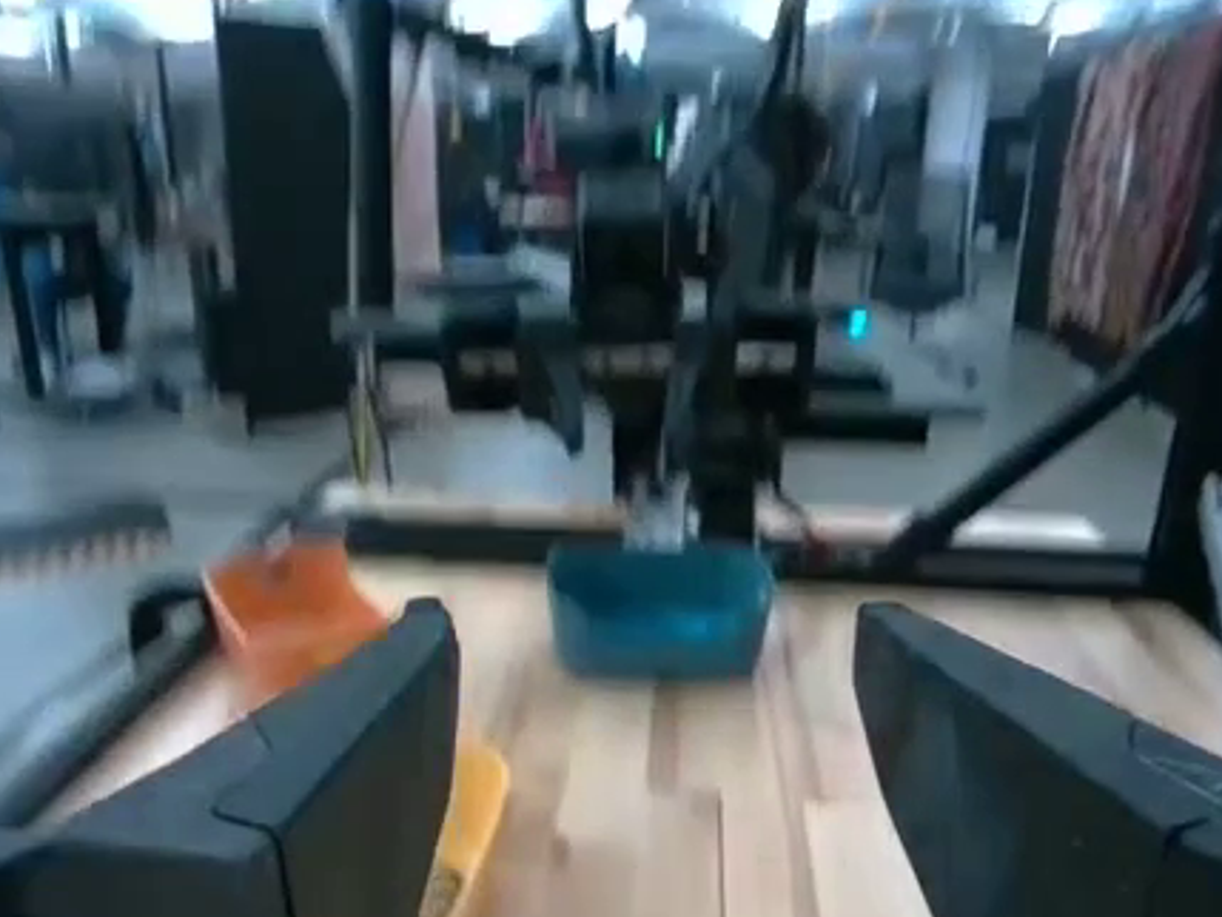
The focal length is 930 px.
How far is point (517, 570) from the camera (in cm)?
78.8
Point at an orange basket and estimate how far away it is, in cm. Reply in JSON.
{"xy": [294, 613], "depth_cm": 68.3}
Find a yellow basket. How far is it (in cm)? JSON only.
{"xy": [477, 793], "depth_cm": 45.1}
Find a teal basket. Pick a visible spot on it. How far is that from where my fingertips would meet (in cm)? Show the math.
Where the fingertips would meet: pixel (663, 640), depth ≈ 11.0 cm
Teal basket: pixel (630, 636), depth ≈ 60.5 cm
Forward = object depth - fingertip depth = 60.5 - 11.0 = 49.5 cm
Right of the fingertips ≈ 2.5 cm
Down from the fingertips ≈ 8.4 cm
Straight-line distance = √(forward² + right² + down²) = √(49.5² + 2.5² + 8.4²) = 50.3 cm
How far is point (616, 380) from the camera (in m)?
0.481
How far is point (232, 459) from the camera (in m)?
3.805
